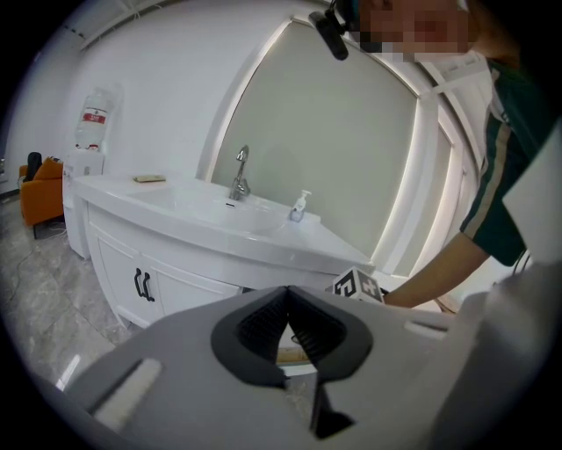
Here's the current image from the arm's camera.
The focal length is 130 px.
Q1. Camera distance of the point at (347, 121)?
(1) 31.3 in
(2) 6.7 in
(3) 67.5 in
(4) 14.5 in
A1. 1

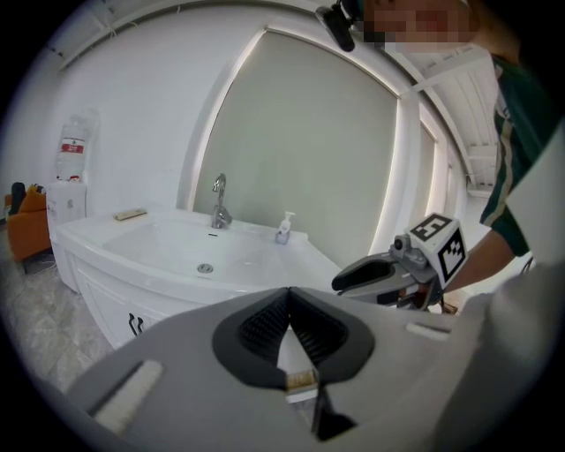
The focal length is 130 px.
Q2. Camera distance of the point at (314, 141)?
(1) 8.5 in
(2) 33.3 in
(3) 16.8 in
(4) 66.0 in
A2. 2

